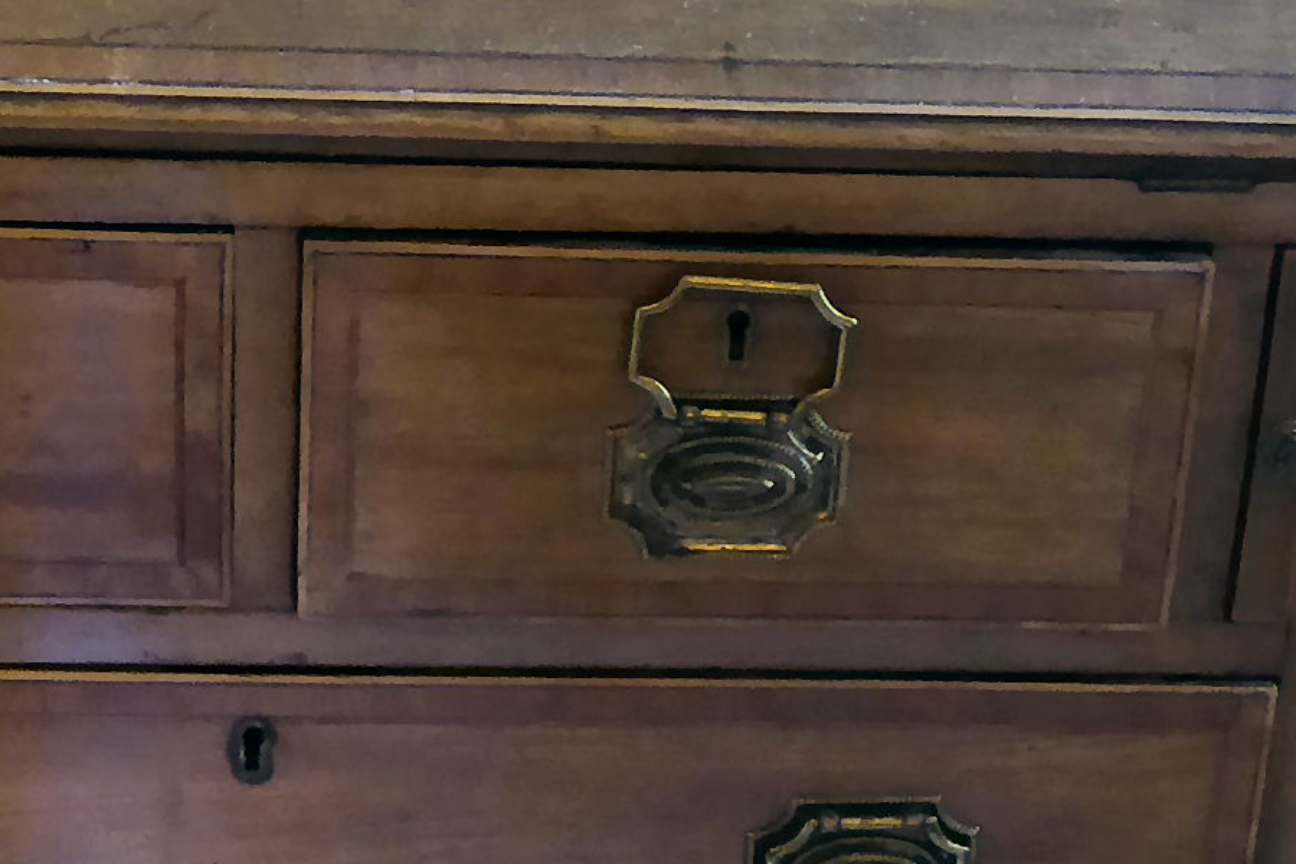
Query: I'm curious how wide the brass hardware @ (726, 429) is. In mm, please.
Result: 70 millimeters.
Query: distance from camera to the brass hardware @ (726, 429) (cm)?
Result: 124.4 centimeters.
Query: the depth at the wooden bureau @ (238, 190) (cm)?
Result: 121.9 centimeters.
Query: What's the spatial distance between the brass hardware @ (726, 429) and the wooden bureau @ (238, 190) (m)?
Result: 0.165 meters.
